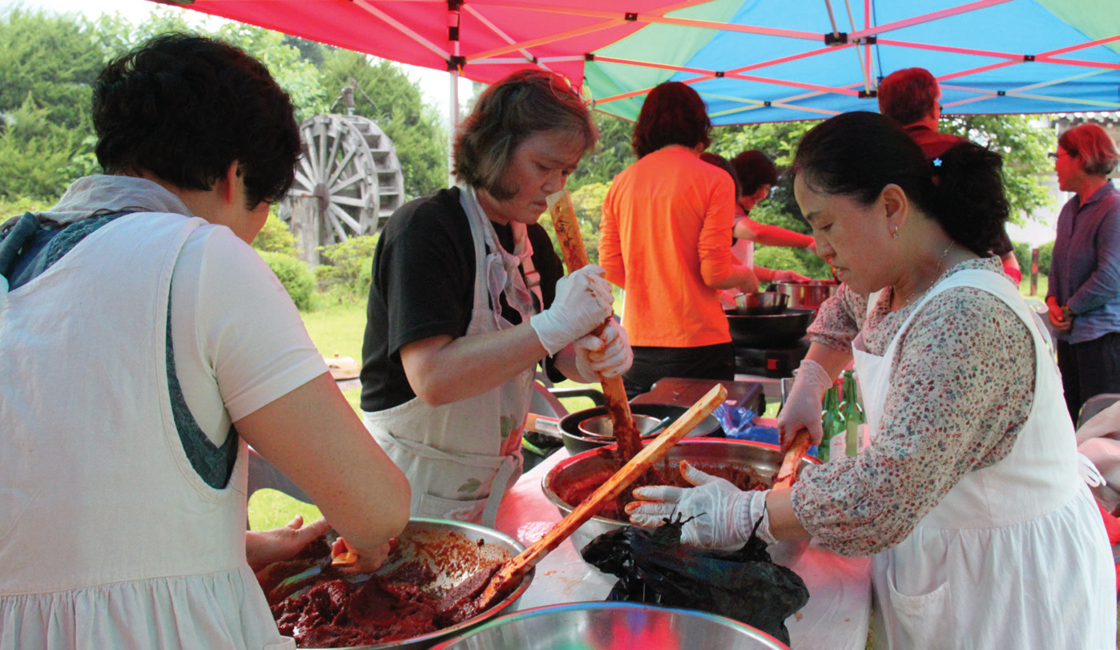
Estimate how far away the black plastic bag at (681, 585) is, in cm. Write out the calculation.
Edges: (585, 545), (808, 601)
Physical size ≈ 39.1 cm
Size in the image = √((808 − 585)² + (601 − 545)²) = 230 px
Focal length ≈ 730 px
Depth = focal length × physical size / size in the image = 730 × 39.1 / 230 = 124.1 cm
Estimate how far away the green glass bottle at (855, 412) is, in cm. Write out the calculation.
Edges: (848, 370), (858, 454)
Physical size ≈ 24.5 cm
Size in the image = √((858 − 848)² + (454 − 370)²) = 85 px
Depth = focal length × physical size / size in the image = 730 × 24.5 / 85 = 210.4 cm
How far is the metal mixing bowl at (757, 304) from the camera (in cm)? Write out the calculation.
Edges: (734, 300), (788, 298)
Physical size ≈ 30.1 cm
Size in the image = √((788 − 734)² + (300 − 298)²) = 54 px
Depth = focal length × physical size / size in the image = 730 × 30.1 / 54 = 406.9 cm
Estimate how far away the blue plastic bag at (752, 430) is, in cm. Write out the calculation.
Edges: (715, 416), (817, 447)
Physical size ≈ 37.1 cm
Size in the image = √((817 − 715)² + (447 − 416)²) = 107 px
Depth = focal length × physical size / size in the image = 730 × 37.1 / 107 = 253.1 cm
